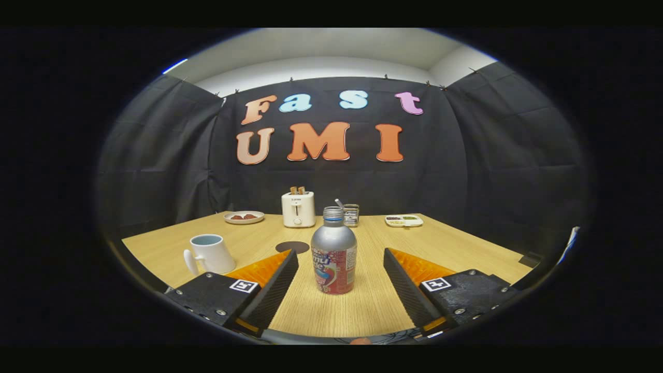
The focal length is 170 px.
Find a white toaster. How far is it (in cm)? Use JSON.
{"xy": [298, 209], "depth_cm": 66.3}
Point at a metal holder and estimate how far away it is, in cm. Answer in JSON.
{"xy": [351, 214], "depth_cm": 71.4}
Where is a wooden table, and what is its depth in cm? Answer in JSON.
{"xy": [456, 243], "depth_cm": 39.8}
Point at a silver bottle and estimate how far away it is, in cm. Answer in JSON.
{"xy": [333, 257], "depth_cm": 21.5}
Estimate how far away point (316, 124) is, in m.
0.897
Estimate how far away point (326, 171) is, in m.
0.912
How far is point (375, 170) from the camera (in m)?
0.885
